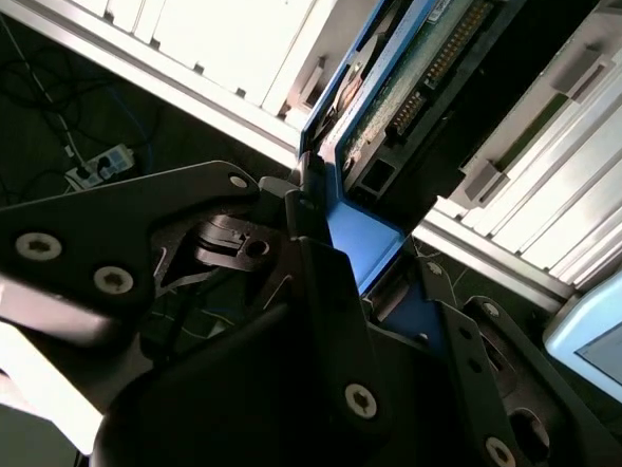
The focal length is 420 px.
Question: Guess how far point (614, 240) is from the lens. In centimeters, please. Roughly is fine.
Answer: 42 centimeters

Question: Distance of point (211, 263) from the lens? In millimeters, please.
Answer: 106 millimeters

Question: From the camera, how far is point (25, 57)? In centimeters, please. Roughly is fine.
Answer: 115 centimeters

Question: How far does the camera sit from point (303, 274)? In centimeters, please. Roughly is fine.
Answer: 9 centimeters

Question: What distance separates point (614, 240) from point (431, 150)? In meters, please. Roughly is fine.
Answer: 0.41 meters

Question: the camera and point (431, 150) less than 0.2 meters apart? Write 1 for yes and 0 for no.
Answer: 1

